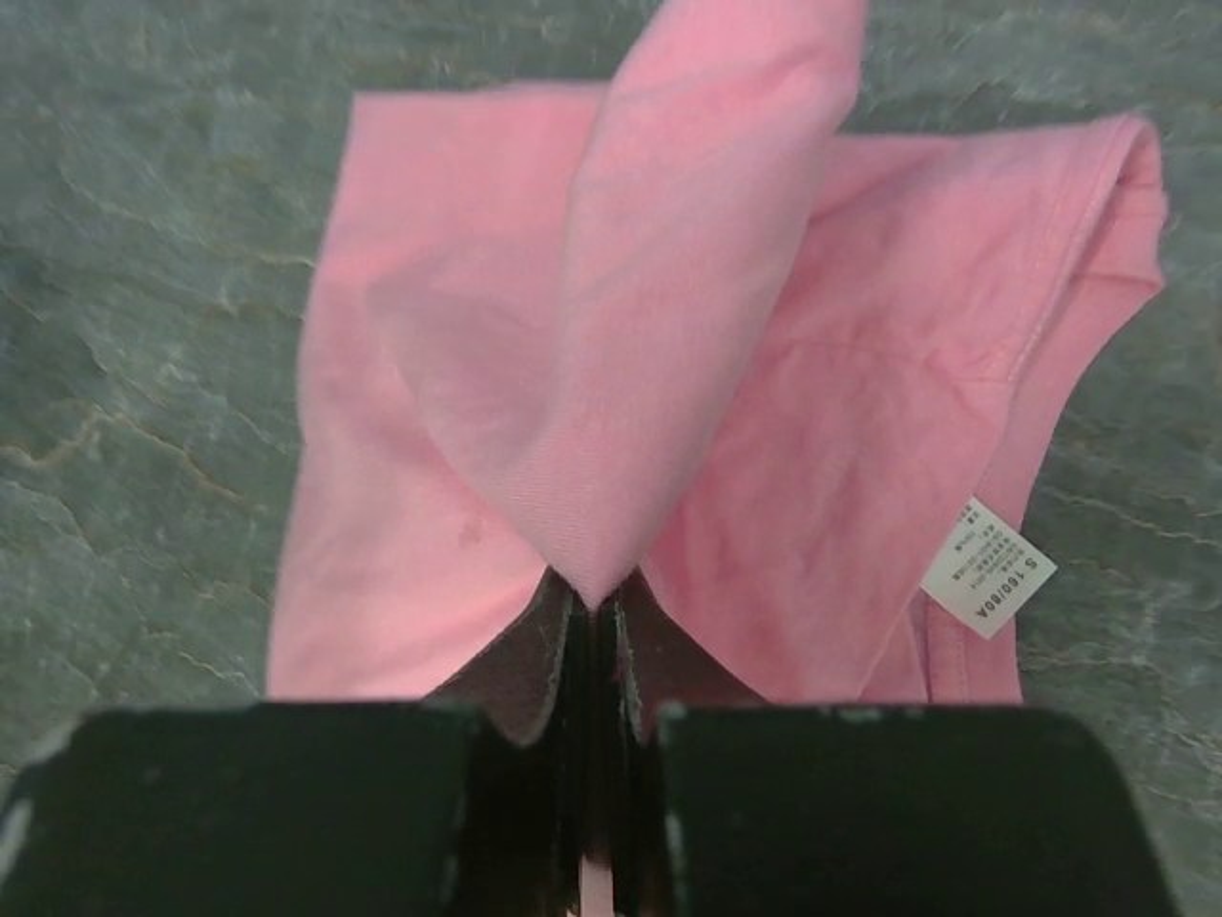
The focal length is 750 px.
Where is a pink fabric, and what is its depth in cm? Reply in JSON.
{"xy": [659, 323], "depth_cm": 14.4}
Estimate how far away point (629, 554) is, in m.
0.13
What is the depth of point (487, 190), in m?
0.24
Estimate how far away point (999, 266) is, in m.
0.21
